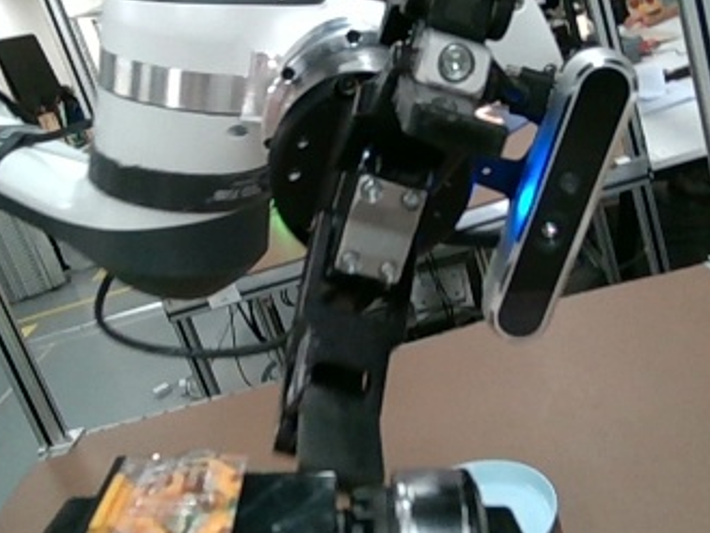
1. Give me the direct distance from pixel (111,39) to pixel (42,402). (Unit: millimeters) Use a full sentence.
The distance of pixel (111,39) from pixel (42,402) is about 1066 mm.
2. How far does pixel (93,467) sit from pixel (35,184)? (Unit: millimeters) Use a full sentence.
A straight line from pixel (35,184) to pixel (93,467) would be 973 mm long.
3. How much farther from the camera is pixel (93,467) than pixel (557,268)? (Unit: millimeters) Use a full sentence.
Relative to pixel (557,268), pixel (93,467) is further back by 962 mm.
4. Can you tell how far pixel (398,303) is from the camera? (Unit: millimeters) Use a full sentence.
The range from the camera to pixel (398,303) is 347 mm.
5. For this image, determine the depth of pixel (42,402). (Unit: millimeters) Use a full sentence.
Pixel (42,402) sits 1305 mm from the camera.
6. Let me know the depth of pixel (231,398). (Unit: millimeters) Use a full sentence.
Pixel (231,398) sits 1353 mm from the camera.
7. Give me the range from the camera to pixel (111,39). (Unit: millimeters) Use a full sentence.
The picture puts pixel (111,39) at a depth of 359 mm.
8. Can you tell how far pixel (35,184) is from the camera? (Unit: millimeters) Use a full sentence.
Pixel (35,184) appears at a camera distance of 394 mm.
